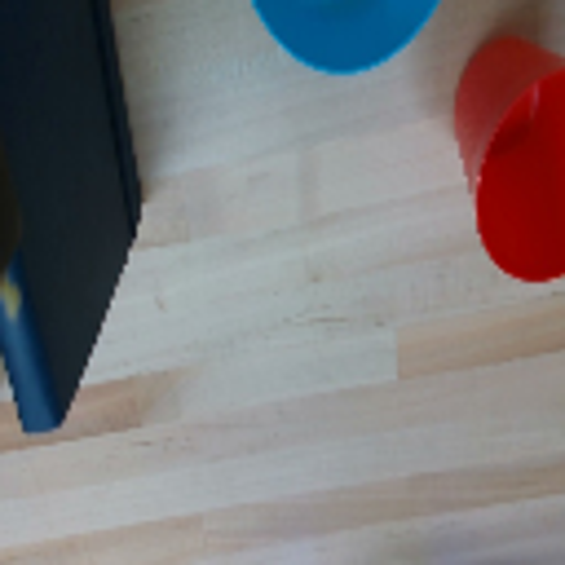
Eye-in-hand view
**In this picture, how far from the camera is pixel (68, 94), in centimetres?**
The depth of pixel (68, 94) is 24.4 cm.

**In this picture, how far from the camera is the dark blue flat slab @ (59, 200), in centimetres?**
The depth of the dark blue flat slab @ (59, 200) is 22.7 cm.

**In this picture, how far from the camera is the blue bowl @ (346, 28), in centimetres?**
The depth of the blue bowl @ (346, 28) is 32.0 cm.

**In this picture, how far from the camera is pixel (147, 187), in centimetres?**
The depth of pixel (147, 187) is 34.9 cm.

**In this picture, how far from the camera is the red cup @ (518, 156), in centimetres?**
The depth of the red cup @ (518, 156) is 34.8 cm.

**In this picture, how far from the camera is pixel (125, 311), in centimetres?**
The depth of pixel (125, 311) is 38.0 cm.

